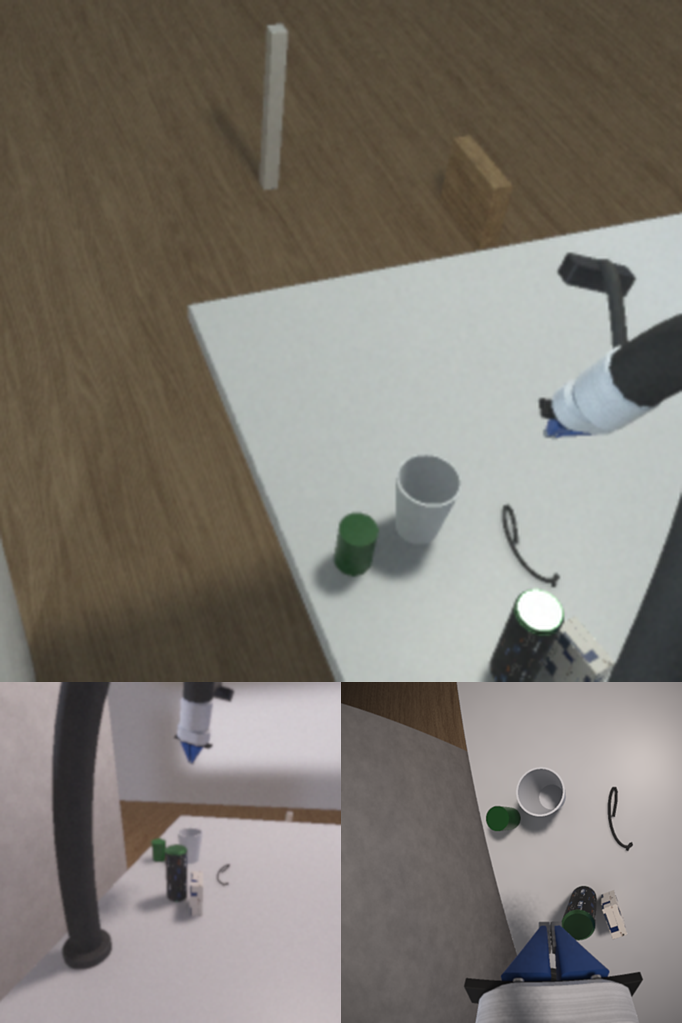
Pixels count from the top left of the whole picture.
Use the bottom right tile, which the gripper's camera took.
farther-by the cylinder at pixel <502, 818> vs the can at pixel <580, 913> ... 3.9 in
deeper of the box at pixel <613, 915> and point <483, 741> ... Point <483, 741>
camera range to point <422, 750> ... 32.5 in
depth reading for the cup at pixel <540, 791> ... 17.0 in
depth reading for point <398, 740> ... 27.6 in
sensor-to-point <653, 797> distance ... 14.0 in
